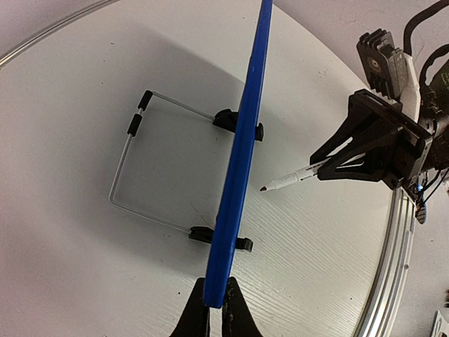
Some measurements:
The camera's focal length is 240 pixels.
* **end effector approach offset of the marker @ <309, 171> (centimetres):** 11.9
* **the marker @ <309, 171> L/R of the gripper:** right
